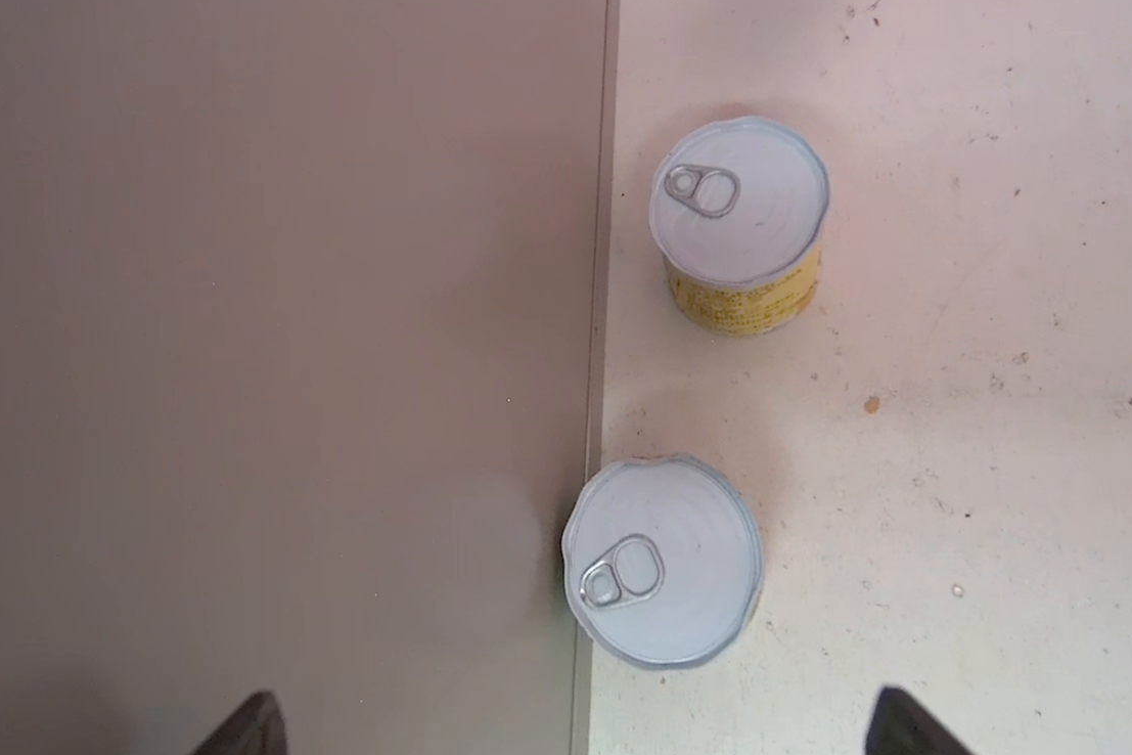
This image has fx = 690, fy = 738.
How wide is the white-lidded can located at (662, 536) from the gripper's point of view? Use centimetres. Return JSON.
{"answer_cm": 7.4}
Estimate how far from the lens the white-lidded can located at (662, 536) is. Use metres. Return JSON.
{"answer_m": 0.258}
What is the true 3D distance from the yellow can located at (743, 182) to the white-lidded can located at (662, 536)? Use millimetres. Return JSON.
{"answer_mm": 142}
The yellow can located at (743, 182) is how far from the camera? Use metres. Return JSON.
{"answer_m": 0.293}
